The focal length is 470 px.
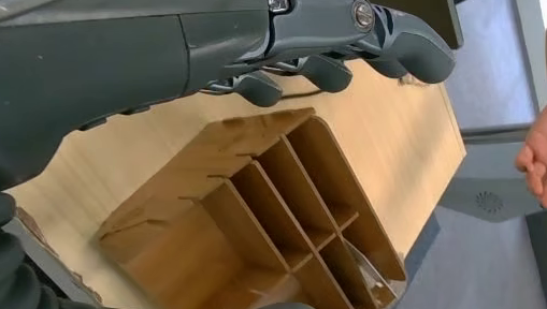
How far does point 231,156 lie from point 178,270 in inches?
3.95

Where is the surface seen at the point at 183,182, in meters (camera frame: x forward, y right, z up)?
(0.330, -0.061, -0.020)

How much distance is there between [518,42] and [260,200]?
2456mm

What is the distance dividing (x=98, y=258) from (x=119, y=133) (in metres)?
0.090

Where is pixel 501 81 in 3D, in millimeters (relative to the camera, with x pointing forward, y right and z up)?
(2134, 1087, 353)

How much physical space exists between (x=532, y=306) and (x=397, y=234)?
229.3 centimetres

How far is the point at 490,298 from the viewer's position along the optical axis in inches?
78.43

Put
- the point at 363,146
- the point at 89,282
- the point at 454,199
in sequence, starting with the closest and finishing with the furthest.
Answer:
the point at 89,282
the point at 363,146
the point at 454,199

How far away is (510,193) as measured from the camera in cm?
115.1

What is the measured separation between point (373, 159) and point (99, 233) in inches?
13.31

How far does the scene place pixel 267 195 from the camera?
32.9 centimetres

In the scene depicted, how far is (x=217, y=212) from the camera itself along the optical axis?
1.145 feet

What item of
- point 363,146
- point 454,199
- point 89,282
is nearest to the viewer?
point 89,282

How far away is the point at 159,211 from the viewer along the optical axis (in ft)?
1.023

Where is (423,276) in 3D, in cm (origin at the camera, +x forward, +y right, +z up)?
(161.6, 54.6, -44.2)

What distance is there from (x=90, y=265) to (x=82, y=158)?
75mm

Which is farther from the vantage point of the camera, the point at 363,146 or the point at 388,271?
the point at 363,146

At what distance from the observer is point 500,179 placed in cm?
114.4

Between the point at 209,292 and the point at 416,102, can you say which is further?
the point at 416,102

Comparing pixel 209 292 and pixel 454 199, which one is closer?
pixel 209 292

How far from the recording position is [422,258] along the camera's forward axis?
1615mm

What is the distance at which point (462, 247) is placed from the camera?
1832 millimetres

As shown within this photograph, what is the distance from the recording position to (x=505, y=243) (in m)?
2.135
